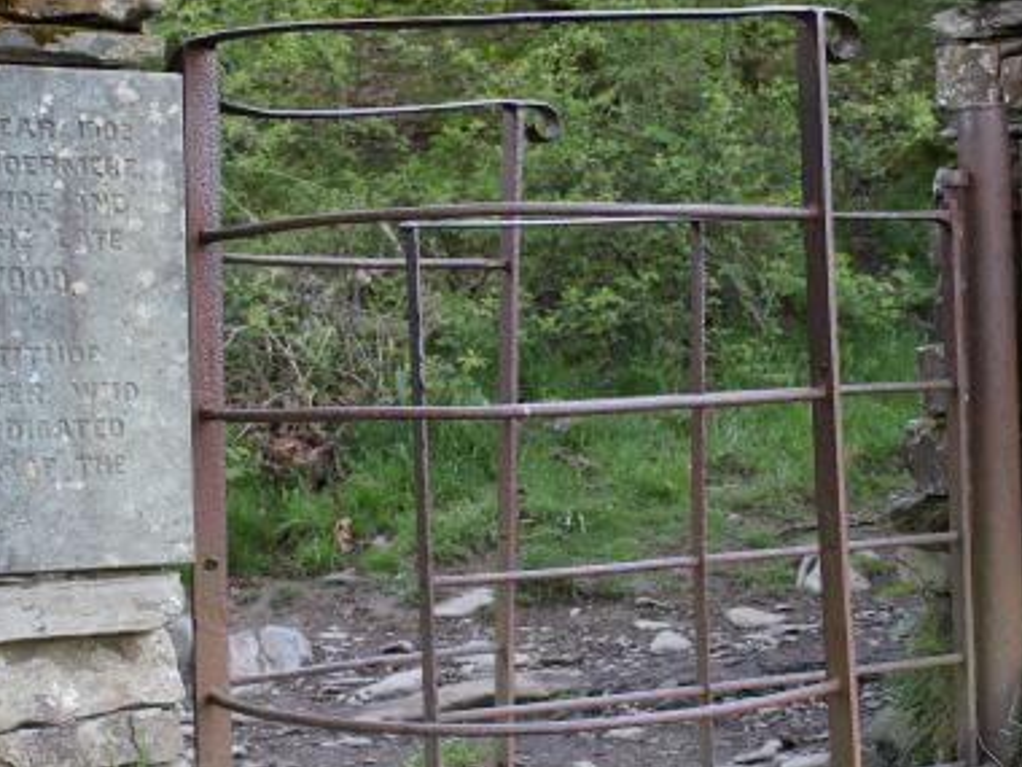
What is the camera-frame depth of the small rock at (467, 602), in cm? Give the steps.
Edges: (433, 616), (495, 590)
Real size parallel to the image plane ≈ 25.7 cm
Size in the image = √((495 − 433)² + (616 − 590)²) = 67 px
Focal length ≈ 1960 px
Depth = focal length × real size ÷ size in the image = 1960 × 25.7 ÷ 67 = 751.8 cm
